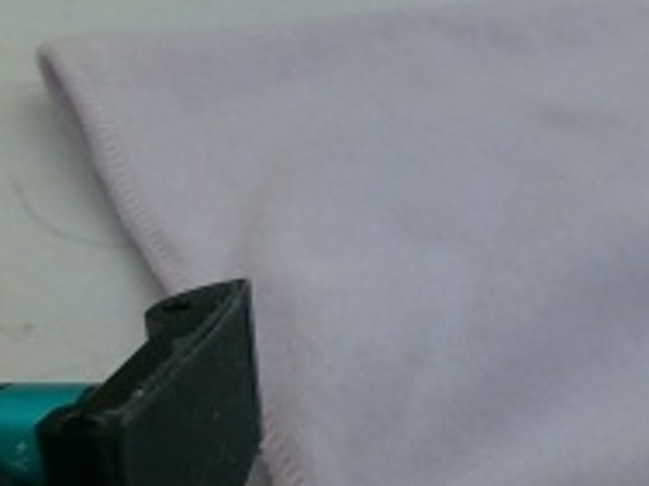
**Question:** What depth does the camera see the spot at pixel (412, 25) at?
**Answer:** 32.4 cm

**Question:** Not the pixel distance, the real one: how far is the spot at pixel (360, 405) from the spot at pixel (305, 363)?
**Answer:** 1.7 cm

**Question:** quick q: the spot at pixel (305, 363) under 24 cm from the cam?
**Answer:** yes

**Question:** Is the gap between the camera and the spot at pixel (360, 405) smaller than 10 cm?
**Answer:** no

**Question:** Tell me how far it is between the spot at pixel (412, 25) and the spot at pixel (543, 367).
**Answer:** 18.4 cm

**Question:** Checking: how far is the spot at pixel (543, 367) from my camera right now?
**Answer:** 19.0 cm

